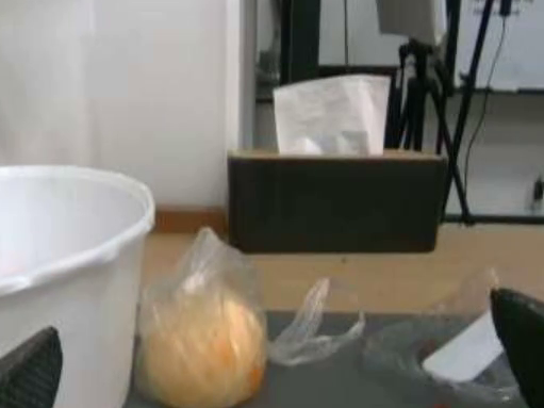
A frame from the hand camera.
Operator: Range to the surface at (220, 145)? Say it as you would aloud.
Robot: Sixty-three centimetres.
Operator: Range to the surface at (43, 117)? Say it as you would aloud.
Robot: Sixty-five centimetres.
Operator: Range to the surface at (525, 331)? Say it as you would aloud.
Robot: Eleven centimetres.
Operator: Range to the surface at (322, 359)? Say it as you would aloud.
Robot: Thirty-six centimetres.
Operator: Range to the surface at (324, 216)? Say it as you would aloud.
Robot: Fifty-six centimetres.
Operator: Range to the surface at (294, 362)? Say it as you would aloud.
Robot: Thirty-five centimetres.
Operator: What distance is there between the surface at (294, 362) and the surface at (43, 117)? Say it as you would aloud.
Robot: Forty-six centimetres.
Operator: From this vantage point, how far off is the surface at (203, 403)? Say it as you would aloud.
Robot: Thirty centimetres.
